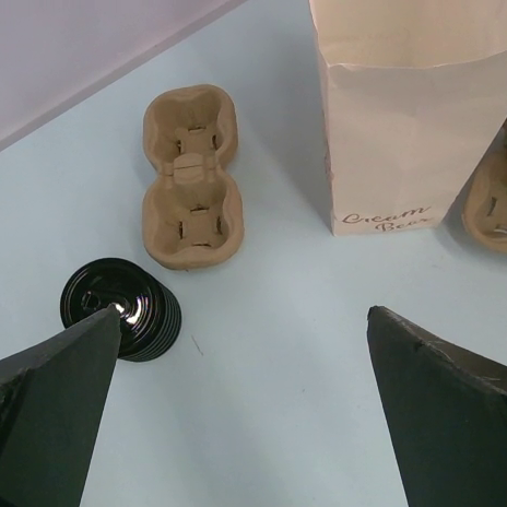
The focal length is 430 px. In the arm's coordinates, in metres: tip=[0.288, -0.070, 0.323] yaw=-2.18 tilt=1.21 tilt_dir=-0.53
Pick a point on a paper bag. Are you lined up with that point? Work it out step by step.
Paper bag: pixel (423, 77)
Where the gripper would land, going straight down: (304, 374)
Error right in the picture ≈ 0.088 m
Error up in the picture ≈ 0.137 m
Picture right, in the arm's axes = (cos(yaw), sin(yaw)) = (cos(-2.18), sin(-2.18)) = (-0.572, -0.820)
Picture up, in the arm's axes = (-sin(yaw), cos(yaw)) = (0.820, -0.572)
Move = error right × picture right + error up × picture up = 0.088 × (-0.572, -0.820) + 0.137 × (0.820, -0.572) = (0.062, -0.151) m
Goal = tip + move = (0.288, -0.070) + (0.062, -0.151) = (0.350, -0.221) m
Distance to move = √(0.062² + (-0.151)²) = 0.163 m
Lined up (within 0.02 m)? 0.163 ≥ 0.02, so no
